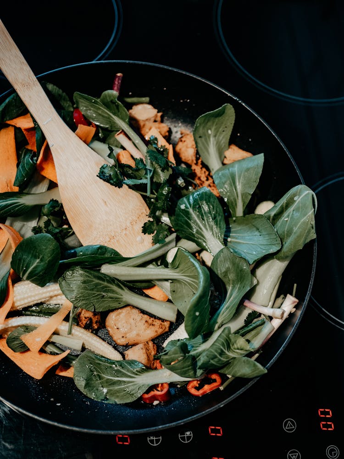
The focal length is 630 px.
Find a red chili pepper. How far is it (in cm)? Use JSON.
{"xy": [204, 386], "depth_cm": 45.6}
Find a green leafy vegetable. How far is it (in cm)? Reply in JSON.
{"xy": [290, 237], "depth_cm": 45.6}
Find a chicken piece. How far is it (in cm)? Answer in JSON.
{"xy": [194, 162], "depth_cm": 51.1}
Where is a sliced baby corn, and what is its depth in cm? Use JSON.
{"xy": [35, 294], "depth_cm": 47.1}
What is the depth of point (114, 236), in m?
0.477
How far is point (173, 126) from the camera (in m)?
0.533
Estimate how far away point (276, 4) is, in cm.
55.8
